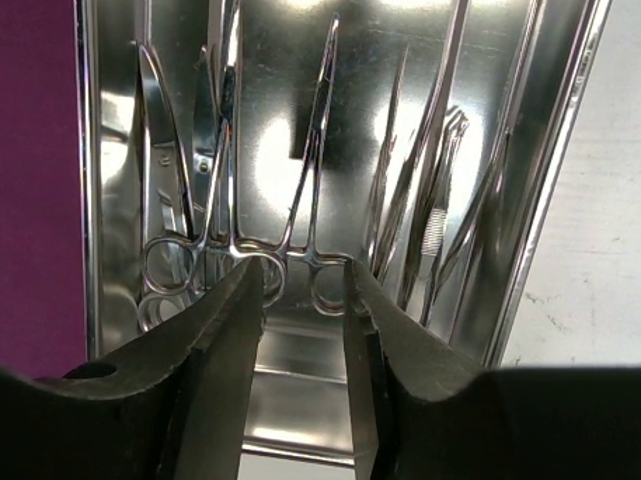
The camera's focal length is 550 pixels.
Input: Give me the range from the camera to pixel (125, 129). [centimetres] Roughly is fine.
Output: 22 cm.
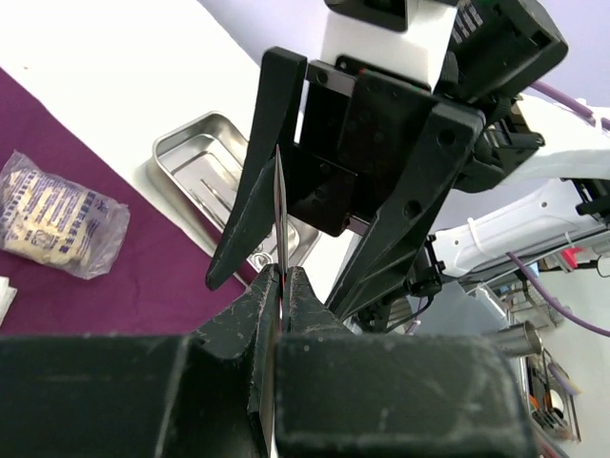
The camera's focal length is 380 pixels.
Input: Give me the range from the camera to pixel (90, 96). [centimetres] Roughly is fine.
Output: 45 cm.
